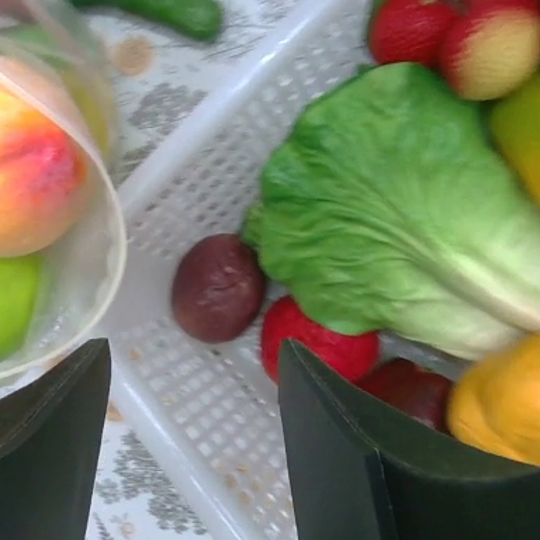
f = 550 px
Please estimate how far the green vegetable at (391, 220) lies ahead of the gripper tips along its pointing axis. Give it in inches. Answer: About 3.9in.
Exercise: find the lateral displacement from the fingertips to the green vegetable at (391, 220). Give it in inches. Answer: 3.5in right, approximately.
